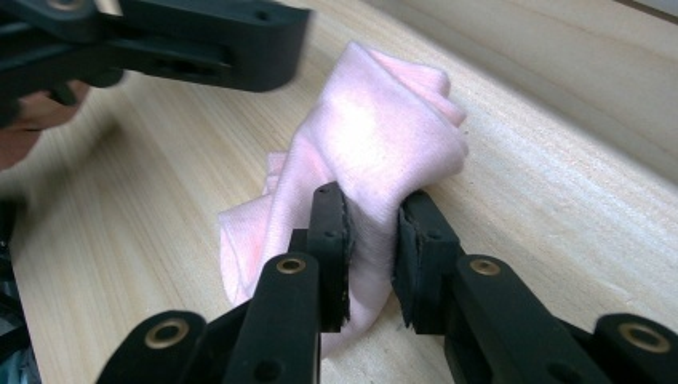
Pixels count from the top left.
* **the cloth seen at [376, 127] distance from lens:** 8.7 centimeters
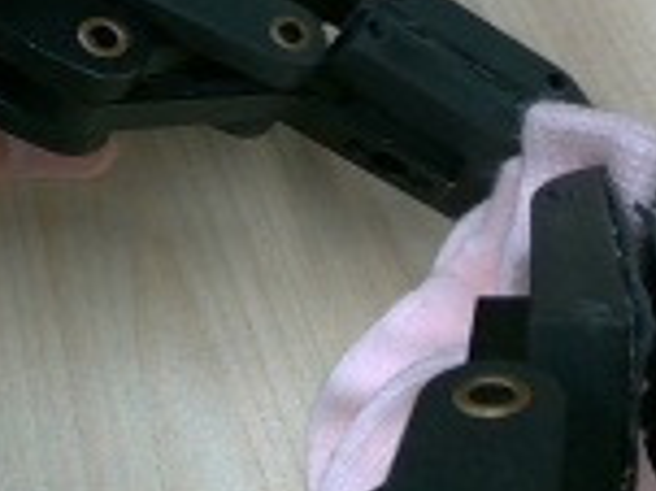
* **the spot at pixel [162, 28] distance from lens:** 11.5 centimeters
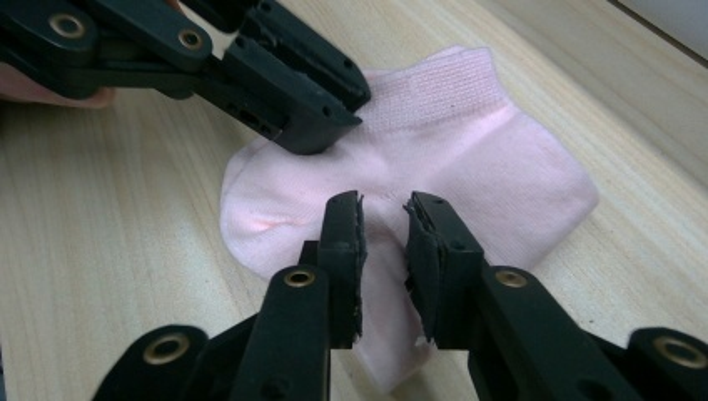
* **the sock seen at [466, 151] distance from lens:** 9.7 centimeters
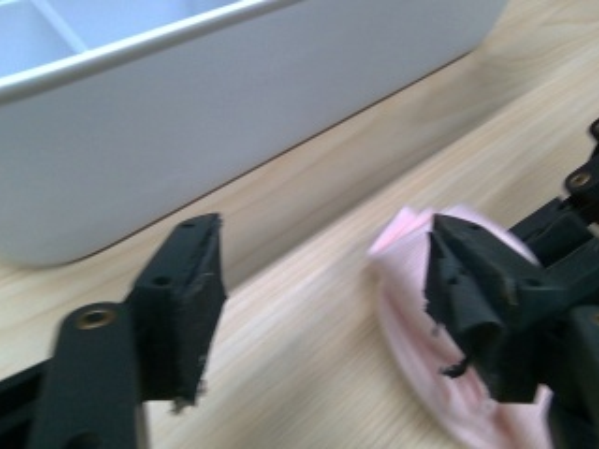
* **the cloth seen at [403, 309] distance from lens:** 14.0 centimeters
